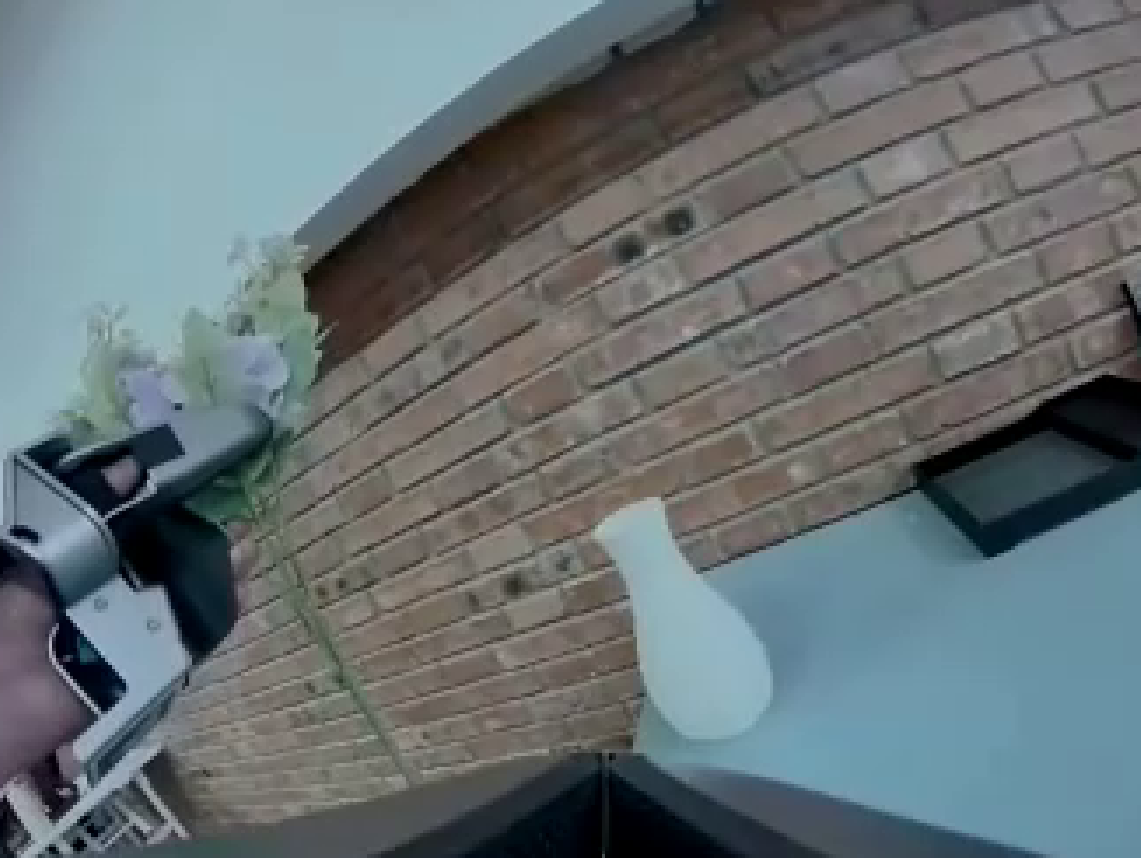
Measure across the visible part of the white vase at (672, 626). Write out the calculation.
Real span ≈ 7.8 cm
Endpoints: (639, 646), (723, 596)
Span in pixels = √((723 - 639)² + (646 - 596)²) = 98 px
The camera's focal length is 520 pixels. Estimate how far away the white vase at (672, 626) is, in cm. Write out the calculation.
Depth = focal length · real span / span in pixels = 520 · 7.8 / 98 = 41.4 cm
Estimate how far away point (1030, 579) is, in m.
0.390
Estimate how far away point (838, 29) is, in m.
0.503
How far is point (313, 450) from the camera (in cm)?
84.4
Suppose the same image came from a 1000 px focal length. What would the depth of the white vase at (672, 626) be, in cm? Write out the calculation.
Depth = focal length · real span / span in pixels = 1000 · 7.8 / 98 = 79.6 cm
